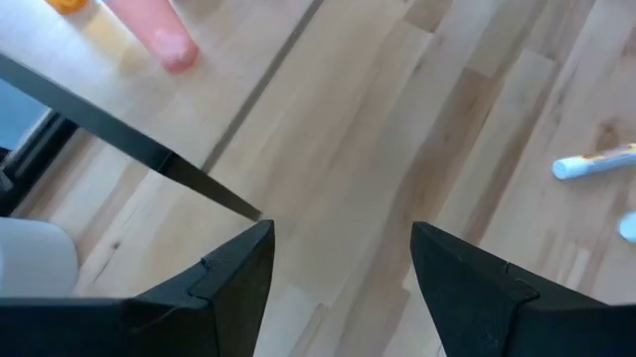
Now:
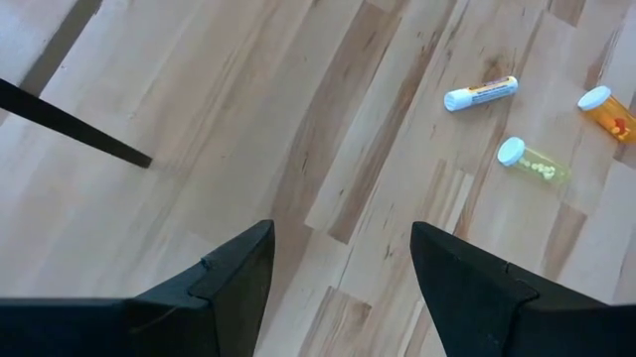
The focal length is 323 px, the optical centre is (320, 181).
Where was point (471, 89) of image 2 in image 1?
[586, 157]
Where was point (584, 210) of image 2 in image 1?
out of view
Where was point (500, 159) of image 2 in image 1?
[623, 234]
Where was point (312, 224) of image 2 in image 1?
[410, 287]
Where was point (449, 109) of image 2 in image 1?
[559, 177]
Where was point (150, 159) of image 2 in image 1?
[259, 213]
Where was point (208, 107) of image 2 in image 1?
[313, 167]
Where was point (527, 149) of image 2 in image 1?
out of view
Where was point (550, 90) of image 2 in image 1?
out of view
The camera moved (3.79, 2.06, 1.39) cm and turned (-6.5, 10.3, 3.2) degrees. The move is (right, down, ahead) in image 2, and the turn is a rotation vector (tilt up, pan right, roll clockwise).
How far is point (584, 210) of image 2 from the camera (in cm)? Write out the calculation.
Same point in image 1: out of view, so can't triangulate
Depth ≈ 32.4 cm
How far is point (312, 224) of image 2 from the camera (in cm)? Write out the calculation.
Same point in image 1: (410, 287)
Lens distortion: small
With the camera's turn undone = (410, 287) rotated by (6.5, -10.3, -3.2) degrees = (352, 242)
Parallax in x = 352 - 312 = 40 px
Pixels from centre = 352 - 320 = 32 px
Depth = (focal length * move right - pixels from centre * move ahead) / parallax = (323 * 3.79 - 32 * 1.39) / 40 = (1224.17 - 44.48) / 40 = 1179.69 / 40 = 29.5 cm
